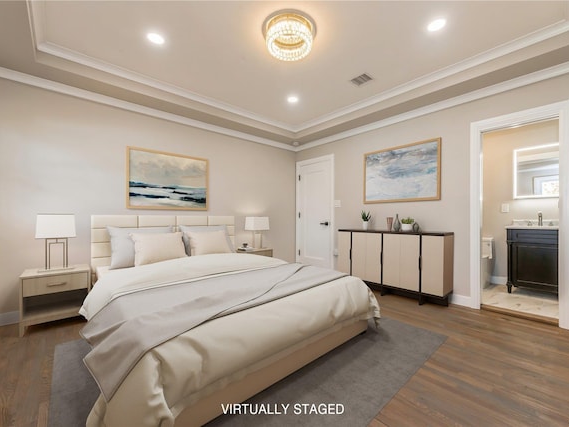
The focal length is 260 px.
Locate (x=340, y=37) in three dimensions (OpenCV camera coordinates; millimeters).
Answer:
(510, -1604, 2389)

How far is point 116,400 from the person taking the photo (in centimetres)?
115

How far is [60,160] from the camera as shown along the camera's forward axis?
297cm

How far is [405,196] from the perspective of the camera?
3.83 meters

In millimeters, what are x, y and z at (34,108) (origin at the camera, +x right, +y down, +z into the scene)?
(-2680, -1127, 2843)

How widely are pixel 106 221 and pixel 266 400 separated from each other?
107 inches

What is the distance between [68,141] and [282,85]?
2.57 metres

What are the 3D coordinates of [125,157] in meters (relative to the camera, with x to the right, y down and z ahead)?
(-2.04, -0.72, 3.39)

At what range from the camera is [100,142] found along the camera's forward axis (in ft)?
10.6

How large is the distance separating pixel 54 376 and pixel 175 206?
2.31 m

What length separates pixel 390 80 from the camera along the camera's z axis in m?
3.16

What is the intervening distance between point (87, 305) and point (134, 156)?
1987 mm

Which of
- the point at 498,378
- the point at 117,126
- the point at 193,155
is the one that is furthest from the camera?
the point at 193,155

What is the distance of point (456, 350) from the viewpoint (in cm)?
216

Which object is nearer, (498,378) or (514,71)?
(498,378)

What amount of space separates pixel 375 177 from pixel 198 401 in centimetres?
373

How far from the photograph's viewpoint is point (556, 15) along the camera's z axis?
6.95 ft

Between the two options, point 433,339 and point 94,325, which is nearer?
point 94,325

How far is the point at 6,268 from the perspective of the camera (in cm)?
271

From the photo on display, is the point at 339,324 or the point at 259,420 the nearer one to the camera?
the point at 259,420

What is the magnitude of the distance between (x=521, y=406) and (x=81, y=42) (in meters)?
4.36

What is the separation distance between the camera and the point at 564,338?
2.35 m

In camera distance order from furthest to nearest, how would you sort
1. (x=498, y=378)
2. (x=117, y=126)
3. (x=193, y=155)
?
(x=193, y=155)
(x=117, y=126)
(x=498, y=378)
